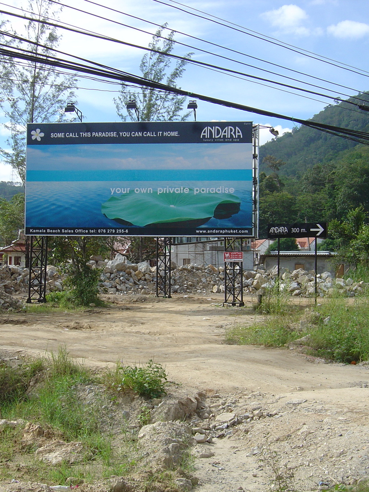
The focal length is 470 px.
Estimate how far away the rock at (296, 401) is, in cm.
583.6
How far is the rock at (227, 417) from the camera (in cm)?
580.9
